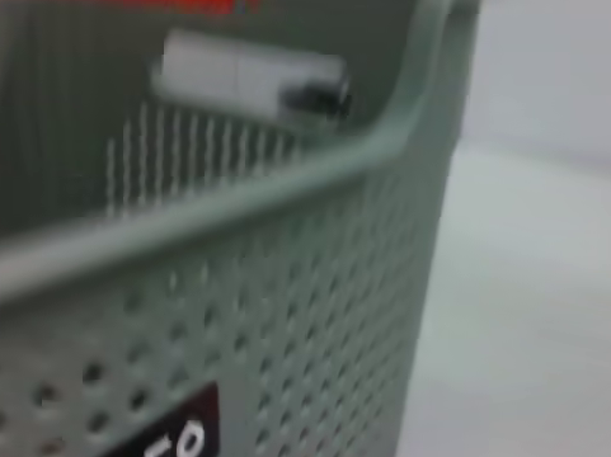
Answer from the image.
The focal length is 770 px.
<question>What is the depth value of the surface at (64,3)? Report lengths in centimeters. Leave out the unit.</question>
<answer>37.7</answer>
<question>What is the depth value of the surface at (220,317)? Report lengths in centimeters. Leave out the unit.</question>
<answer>16.7</answer>
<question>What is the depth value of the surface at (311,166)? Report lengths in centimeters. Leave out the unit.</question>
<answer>17.5</answer>
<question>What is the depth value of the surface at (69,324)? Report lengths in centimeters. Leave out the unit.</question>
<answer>13.2</answer>
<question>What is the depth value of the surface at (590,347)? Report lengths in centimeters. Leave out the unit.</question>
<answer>44.8</answer>
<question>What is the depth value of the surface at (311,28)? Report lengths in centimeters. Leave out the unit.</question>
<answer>31.7</answer>
